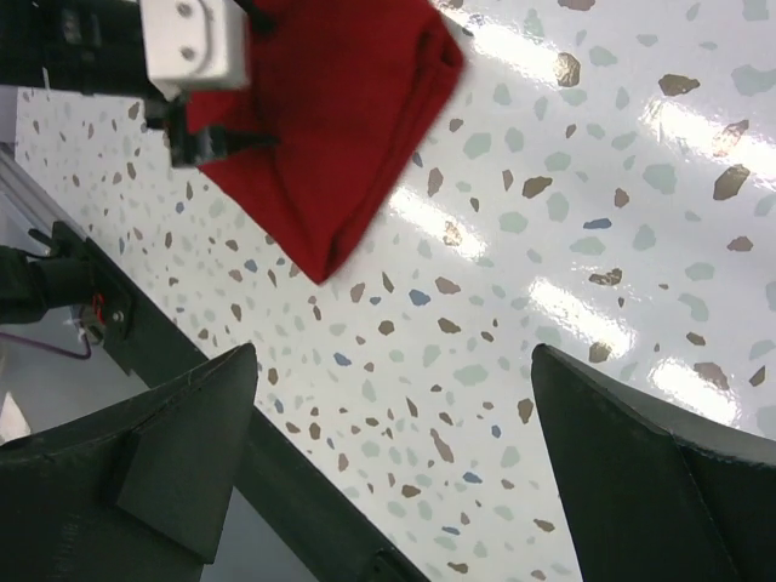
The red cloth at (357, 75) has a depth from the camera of 35.4 centimetres.
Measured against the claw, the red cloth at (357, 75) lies left.
